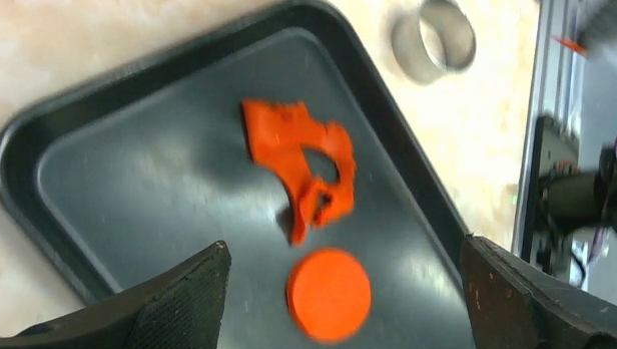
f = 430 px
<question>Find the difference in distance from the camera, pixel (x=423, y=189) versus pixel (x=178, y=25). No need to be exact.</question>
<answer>~6 cm</answer>
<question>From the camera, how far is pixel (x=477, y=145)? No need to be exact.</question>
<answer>~40 cm</answer>
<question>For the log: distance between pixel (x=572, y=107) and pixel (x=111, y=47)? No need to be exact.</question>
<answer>~49 cm</answer>
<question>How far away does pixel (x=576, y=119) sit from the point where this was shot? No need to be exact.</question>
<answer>~49 cm</answer>
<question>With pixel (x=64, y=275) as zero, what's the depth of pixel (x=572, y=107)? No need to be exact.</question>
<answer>~28 cm</answer>
